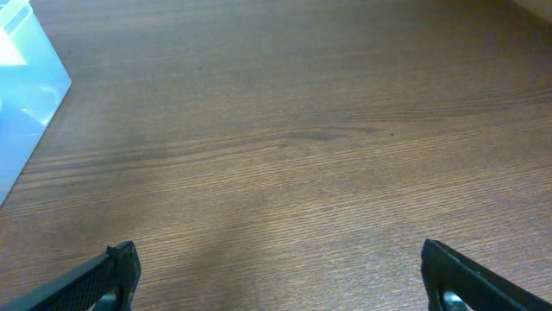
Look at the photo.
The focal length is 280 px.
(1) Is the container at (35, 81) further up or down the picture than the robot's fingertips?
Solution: Up.
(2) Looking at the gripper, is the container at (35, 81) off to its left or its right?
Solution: Left.
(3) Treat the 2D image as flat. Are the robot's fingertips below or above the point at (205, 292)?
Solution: Above.
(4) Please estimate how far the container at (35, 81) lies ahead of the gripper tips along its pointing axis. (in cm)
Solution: 19.6 centimetres.
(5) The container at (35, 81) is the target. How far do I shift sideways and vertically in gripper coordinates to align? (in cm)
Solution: Left by 22.9 centimetres, up by 2.4 centimetres.
